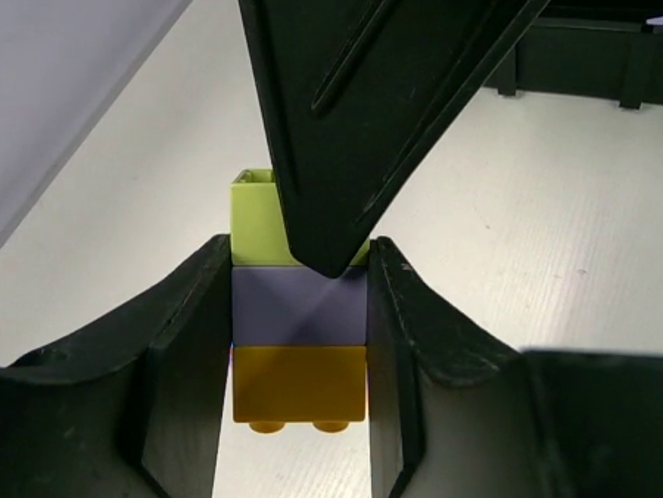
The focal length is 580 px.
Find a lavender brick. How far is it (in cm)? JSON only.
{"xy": [285, 305], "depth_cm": 13.0}
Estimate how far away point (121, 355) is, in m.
0.076
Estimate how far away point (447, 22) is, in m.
0.110
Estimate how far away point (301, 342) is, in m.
0.130
